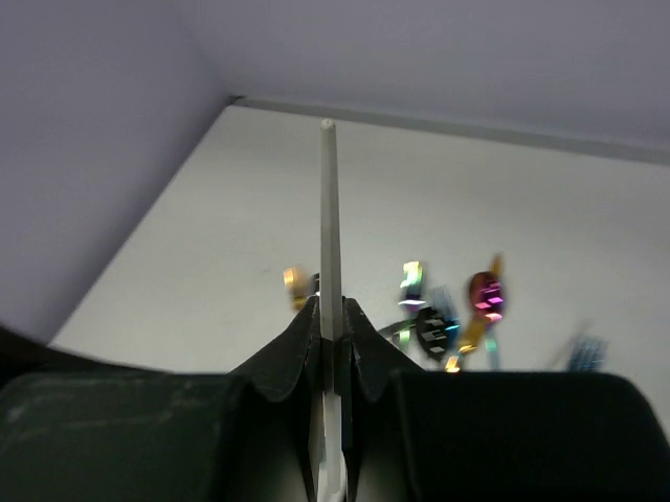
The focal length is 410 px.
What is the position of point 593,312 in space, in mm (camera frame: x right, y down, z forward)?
(266, 64, 415)

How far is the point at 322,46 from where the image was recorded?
0.584 m

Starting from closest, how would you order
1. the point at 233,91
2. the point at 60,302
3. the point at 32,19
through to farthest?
the point at 32,19 → the point at 60,302 → the point at 233,91

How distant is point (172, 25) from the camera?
0.690 metres

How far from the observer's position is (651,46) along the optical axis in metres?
0.398

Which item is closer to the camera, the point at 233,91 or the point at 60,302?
the point at 60,302

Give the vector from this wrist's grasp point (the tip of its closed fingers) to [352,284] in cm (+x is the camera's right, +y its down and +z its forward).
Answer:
(2.6, 2.3, 36.4)

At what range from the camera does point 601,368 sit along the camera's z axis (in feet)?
1.273

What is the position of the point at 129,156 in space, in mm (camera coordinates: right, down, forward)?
(-352, -162, 714)

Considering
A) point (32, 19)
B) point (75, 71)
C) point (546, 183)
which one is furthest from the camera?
point (75, 71)

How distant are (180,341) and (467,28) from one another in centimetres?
52.1

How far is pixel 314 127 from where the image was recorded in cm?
68.6

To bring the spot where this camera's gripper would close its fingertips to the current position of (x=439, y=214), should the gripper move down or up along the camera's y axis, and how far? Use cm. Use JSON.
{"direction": "up", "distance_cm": 6.5}

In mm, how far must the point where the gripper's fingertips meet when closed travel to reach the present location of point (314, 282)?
381

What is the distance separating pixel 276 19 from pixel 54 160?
15.39 inches

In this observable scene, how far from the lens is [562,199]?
48.8 cm

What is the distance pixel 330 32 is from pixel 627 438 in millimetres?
610

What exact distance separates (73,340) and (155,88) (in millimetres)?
441

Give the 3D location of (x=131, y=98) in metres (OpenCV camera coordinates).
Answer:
(-0.337, -0.254, 0.690)

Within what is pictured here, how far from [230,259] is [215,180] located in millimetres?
172

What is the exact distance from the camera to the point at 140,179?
74.5 cm

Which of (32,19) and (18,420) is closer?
(18,420)

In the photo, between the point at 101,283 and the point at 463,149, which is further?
the point at 101,283

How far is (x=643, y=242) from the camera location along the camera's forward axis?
0.435 meters

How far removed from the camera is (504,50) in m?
0.468

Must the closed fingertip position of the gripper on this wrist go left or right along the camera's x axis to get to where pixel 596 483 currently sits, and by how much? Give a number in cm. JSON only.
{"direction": "right", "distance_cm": 1.9}

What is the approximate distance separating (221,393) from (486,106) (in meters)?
0.588
